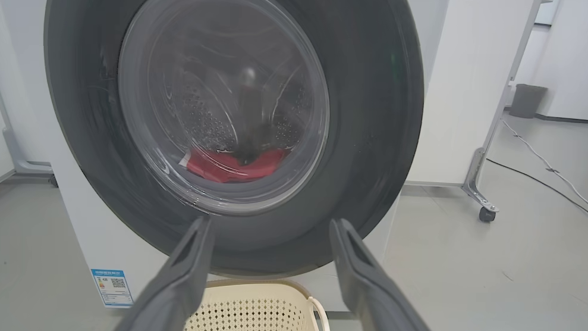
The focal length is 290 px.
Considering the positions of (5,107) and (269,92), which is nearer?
(269,92)

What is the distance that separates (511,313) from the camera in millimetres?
690

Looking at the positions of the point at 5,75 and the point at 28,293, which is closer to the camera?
the point at 28,293

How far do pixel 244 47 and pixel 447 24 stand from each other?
0.81 m

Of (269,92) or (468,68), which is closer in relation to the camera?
(269,92)

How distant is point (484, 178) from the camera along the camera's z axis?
151.8cm

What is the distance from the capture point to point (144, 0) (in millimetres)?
389

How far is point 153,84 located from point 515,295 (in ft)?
3.21

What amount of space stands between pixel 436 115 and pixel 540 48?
278.8cm

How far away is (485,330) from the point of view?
639 mm

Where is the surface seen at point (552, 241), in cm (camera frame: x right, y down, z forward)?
(90.3, 26.3, 100.9)

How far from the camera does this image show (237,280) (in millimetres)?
528

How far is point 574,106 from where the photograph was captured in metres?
2.86

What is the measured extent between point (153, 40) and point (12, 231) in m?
0.91

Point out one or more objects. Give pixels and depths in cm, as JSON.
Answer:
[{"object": "clothes", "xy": [236, 165], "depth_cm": 51.4}]

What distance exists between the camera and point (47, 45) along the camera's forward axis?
14.72 inches

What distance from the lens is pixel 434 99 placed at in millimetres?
1069

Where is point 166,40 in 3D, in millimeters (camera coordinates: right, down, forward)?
(-184, -180, 427)
